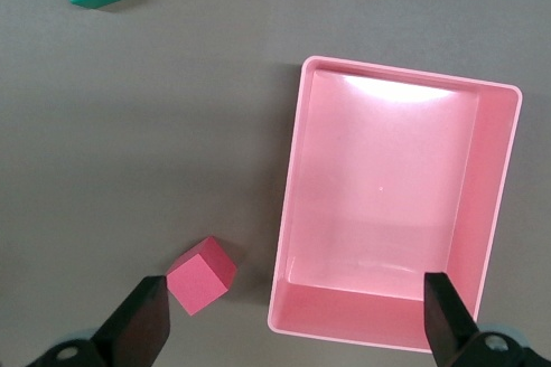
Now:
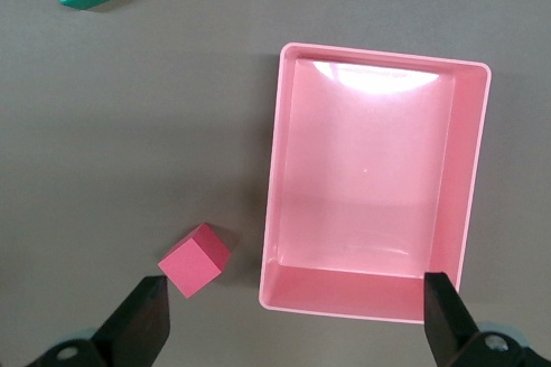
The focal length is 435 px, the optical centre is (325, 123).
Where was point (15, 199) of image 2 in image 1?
[13, 204]
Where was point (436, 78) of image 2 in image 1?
[459, 97]
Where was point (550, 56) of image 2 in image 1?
out of view
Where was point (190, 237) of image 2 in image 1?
[196, 251]
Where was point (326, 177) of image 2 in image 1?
[340, 194]
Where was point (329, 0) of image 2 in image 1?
[352, 10]
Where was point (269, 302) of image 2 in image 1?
[277, 325]
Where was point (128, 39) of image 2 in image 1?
[139, 42]
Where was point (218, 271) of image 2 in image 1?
[224, 288]
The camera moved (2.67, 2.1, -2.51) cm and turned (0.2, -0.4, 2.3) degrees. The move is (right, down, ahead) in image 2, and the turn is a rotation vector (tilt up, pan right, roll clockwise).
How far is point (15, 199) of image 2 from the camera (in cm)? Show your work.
Match in image 1: (13, 204)
Lens distortion: small
Corrected for the turn = (13, 204) rotated by (-0.2, 0.4, -2.3) degrees = (21, 218)
Disparity in y = 218 - 199 = 19 px
Pixels from centre = 218 - 123 = 95 px
Depth = (focal length * move down - pixels from centre * move ahead) / disparity = (435 * 2.1 - 95 * (-2.51)) / 19 = (913.5 - (-238.45)) / 19 = 1151.95 / 19 = 60.6 cm
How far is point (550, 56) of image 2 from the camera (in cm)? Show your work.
Match in image 1: out of view, so can't triangulate
Depth by eye ~ 58.5 cm
